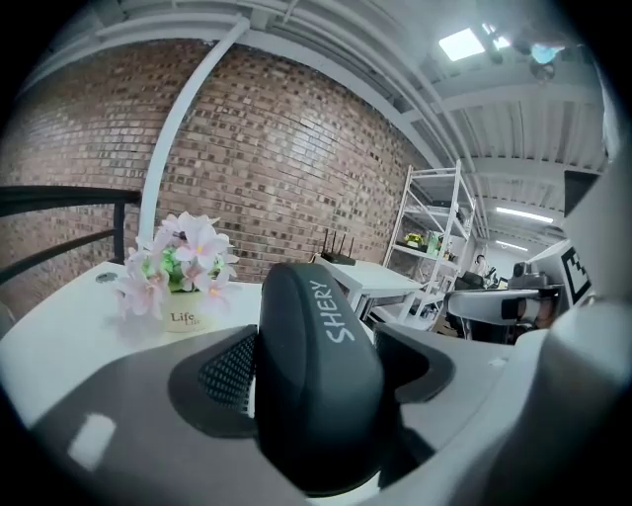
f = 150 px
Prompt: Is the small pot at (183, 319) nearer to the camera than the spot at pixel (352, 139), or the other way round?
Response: The small pot at (183, 319)

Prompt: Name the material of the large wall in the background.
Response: brick

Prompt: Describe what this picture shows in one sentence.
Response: A fisheye view from a gripper shows a dark object marked "SHERY" close to the camera, with a pot of pale pink flowers on a white table and a brick-walled room with shelves behind.

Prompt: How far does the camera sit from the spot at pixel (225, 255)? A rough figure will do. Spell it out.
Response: Two hundred forty millimetres

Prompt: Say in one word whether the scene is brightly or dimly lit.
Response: brightly

